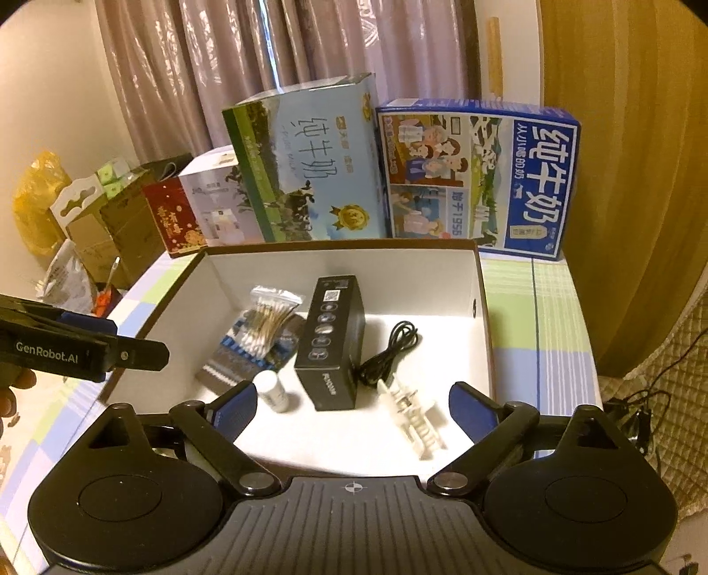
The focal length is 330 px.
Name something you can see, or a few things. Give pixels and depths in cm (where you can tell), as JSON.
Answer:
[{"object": "black carton", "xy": [331, 341], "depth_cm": 30.3}, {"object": "green milk carton", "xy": [306, 163], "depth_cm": 42.8}, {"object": "black cable", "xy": [389, 350]}, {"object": "open white-lined box", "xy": [337, 260], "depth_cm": 37.3}, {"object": "blue milk carton", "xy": [478, 178], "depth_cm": 41.2}, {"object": "small white bottle", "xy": [275, 393], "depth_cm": 32.0}]

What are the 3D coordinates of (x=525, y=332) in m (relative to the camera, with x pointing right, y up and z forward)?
(0.212, -0.033, 0.368)

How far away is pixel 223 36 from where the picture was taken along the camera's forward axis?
986mm

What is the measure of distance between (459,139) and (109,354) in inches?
17.25

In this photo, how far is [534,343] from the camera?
353mm

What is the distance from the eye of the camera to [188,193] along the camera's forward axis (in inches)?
19.94

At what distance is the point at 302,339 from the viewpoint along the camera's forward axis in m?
0.311

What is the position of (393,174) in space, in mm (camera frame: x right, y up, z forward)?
(58, 191, 452)

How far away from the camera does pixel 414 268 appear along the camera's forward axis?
360 mm

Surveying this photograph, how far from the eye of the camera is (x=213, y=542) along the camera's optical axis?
39 mm

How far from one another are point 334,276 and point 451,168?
22.6cm

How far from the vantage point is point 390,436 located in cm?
30.8

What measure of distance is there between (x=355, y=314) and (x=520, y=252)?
0.965 ft

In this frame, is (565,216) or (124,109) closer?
(565,216)

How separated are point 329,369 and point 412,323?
6.21 inches

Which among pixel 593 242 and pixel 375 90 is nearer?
pixel 375 90

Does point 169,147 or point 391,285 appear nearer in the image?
point 391,285

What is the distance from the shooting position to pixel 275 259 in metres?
0.389
